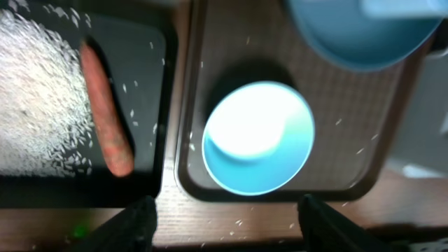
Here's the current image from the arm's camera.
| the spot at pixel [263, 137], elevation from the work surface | 0 inches. |
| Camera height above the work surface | 10 inches. |
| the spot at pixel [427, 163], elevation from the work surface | 2 inches. |
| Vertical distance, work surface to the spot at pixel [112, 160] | 1 inch. |
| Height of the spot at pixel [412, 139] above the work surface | 1 inch. |
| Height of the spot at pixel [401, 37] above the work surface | 1 inch. |
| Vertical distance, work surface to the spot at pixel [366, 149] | 0 inches. |
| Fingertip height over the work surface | 7 inches. |
